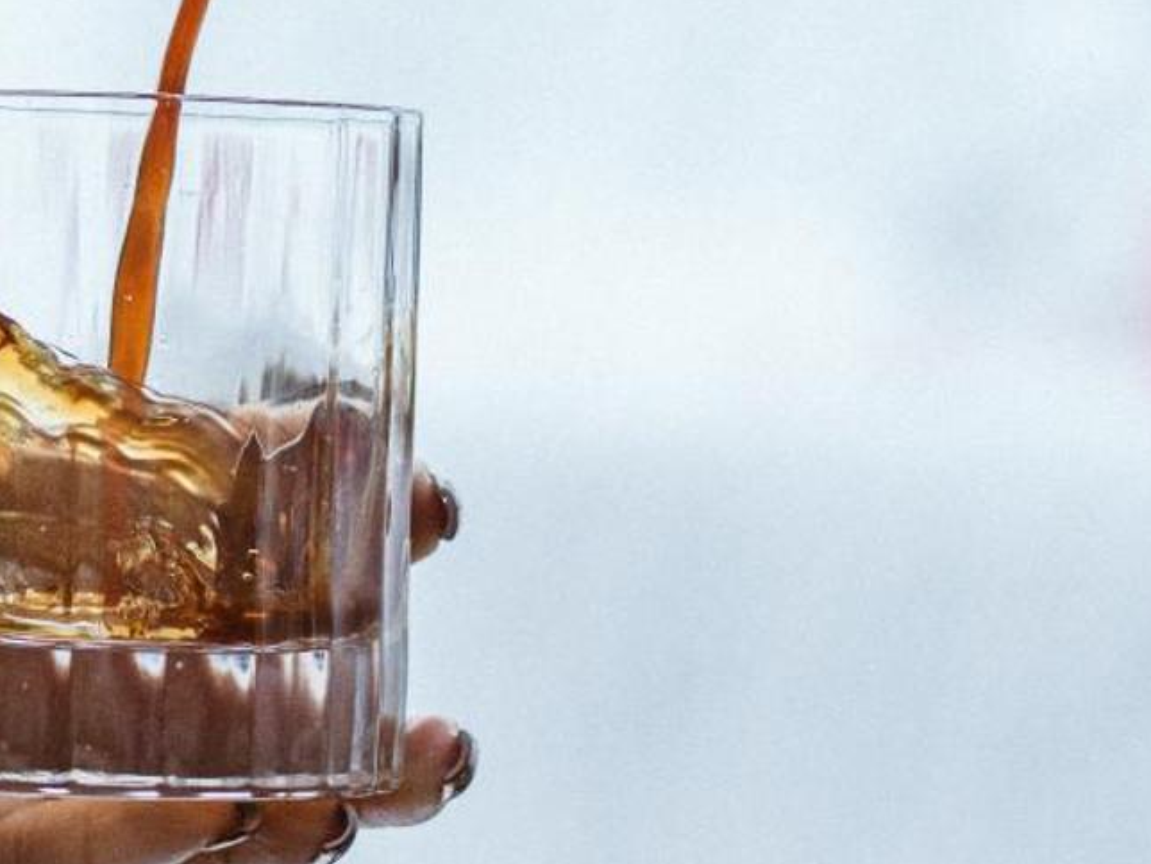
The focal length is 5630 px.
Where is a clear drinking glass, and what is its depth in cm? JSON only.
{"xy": [151, 483], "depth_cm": 74.9}
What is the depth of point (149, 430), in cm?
74.9
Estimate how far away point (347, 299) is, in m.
0.760
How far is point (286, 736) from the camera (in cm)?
75.4
